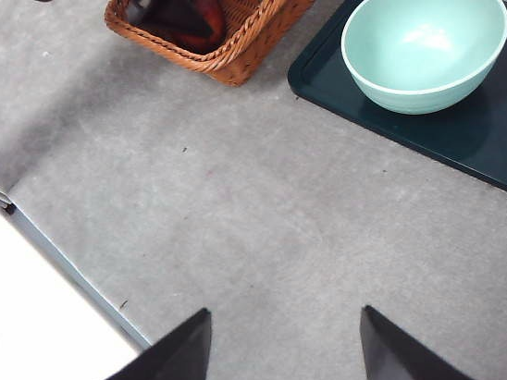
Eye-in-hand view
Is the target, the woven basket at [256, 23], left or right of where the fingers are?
left
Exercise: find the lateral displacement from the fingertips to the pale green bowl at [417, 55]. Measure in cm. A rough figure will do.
12 cm right
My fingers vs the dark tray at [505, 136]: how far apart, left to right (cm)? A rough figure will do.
17 cm right
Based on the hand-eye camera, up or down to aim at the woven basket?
up
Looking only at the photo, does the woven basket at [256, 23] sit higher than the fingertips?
yes
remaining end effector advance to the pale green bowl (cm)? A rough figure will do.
about 30 cm
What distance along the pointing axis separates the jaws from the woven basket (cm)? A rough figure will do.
about 30 cm
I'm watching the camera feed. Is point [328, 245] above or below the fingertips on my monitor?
above
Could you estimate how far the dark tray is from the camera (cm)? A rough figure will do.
about 32 cm
